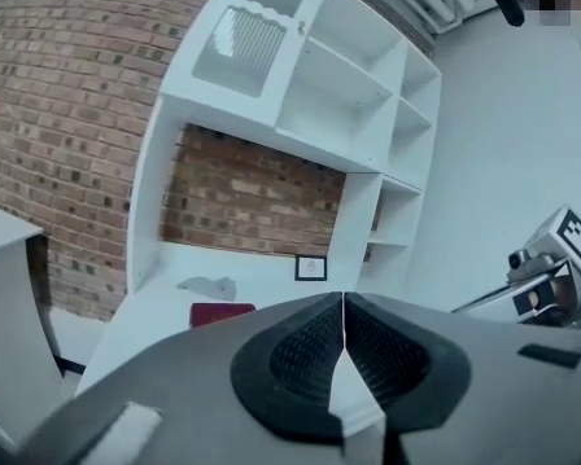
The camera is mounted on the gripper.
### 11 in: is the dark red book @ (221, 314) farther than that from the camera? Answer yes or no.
Yes.

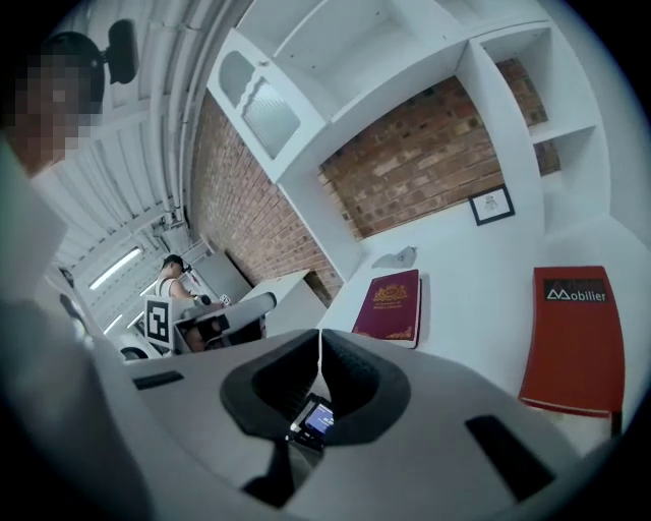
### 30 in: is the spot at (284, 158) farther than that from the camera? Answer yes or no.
No.

